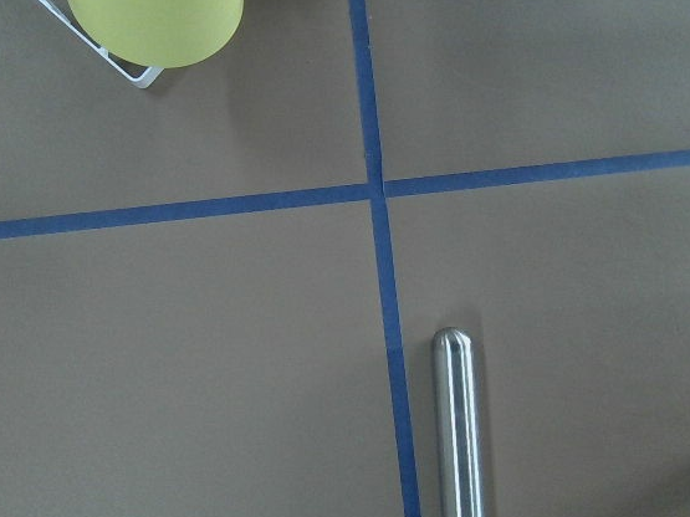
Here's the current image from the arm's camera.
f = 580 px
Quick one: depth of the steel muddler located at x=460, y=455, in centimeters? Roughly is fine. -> 33 centimeters.
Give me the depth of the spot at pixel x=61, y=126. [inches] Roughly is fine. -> 13 inches.
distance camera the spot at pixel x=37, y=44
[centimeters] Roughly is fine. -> 32 centimeters.
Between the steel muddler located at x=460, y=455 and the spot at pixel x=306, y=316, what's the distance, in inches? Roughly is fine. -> 5 inches.
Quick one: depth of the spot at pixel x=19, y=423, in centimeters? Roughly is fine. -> 32 centimeters.
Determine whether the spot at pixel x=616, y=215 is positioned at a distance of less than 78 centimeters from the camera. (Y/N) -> Y.
